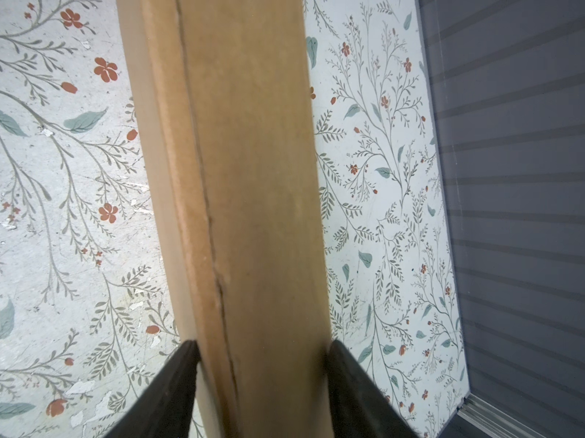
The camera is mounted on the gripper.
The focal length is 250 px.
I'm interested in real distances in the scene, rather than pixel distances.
How much is the distance from the point at [508, 340] to the point at [71, 230]? No need to be exact. -> about 27 inches
Which is nearest the camera out of the point at [336, 368] and the point at [370, 229]? -> the point at [336, 368]
Say how much deeper the point at [171, 342] sits than the point at [264, 14]. No need to be exact. -> about 6 inches
Which object lies further away from the lens, the point at [471, 331] or the point at [71, 230]? -> the point at [471, 331]
How far does the camera sit from the point at [508, 340]? No need to be exact. -> about 20 inches
In the actual world, the point at [370, 229] is how far from the point at [471, 331]? No need to be exact. -> about 15 inches
